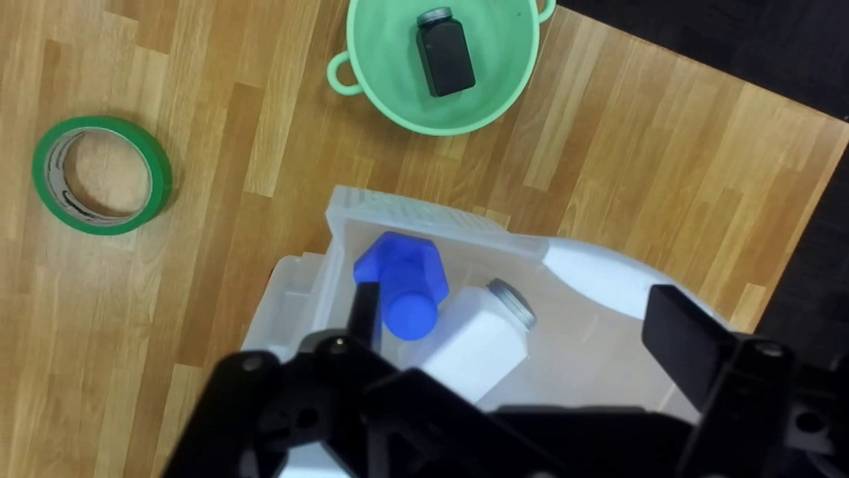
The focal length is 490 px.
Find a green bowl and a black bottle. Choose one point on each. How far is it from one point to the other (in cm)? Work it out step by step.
Green bowl: pixel (507, 67), depth: about 44.0 cm
Black bottle: pixel (447, 58), depth: about 41.0 cm
Difference in the image plane: about 5.6 cm
Depth difference = 44.0 - 41.0 = 3.0 cm
Distance = sqrt(difference in the image plane^2 + depth difference^2) = sqrt(5.6^2 + 3.0^2) = 6.4 cm
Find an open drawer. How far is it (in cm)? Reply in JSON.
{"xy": [425, 216], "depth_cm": 19.5}
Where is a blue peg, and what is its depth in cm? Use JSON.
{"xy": [406, 285], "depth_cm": 20.4}
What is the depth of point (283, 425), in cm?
11.1
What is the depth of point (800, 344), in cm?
163.1
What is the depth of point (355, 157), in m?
0.460
